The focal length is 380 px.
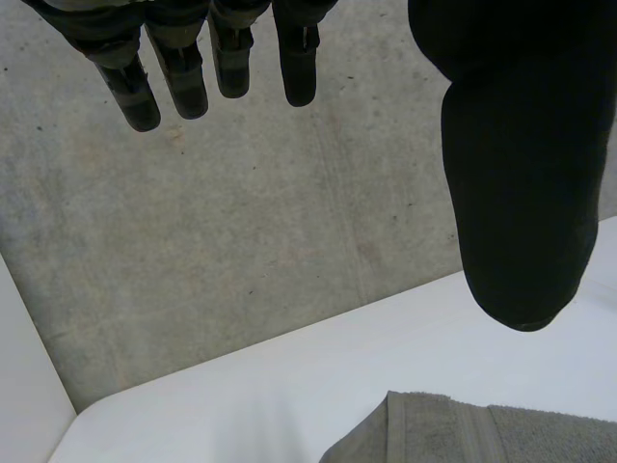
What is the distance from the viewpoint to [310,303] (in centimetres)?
73.6

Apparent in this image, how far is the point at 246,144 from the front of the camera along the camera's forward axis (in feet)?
2.17

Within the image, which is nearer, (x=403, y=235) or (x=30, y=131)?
(x=30, y=131)

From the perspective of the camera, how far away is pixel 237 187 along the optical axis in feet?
2.20

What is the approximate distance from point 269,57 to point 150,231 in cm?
36.3

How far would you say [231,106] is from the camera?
0.65 m

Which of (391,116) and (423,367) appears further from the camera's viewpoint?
(391,116)

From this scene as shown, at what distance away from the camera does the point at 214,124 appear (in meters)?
0.65

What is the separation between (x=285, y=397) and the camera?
0.56 metres

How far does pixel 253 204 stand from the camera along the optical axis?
0.68 meters

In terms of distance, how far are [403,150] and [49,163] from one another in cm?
61.2

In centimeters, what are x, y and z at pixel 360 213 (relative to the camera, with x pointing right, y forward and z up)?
(9.7, 72.7, 4.0)

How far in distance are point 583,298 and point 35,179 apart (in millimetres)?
907

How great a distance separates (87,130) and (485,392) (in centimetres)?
70.6

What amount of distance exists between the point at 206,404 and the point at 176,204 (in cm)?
33.2

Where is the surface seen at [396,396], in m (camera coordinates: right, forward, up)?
(0.100, 0.432, -0.186)

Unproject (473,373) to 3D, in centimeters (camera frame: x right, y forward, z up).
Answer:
(22.6, 51.7, -19.1)

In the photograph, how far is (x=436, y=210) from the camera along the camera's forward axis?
758 mm

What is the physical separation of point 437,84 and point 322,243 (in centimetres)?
37.3

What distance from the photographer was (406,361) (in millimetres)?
569

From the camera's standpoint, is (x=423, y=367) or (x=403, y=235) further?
(x=403, y=235)
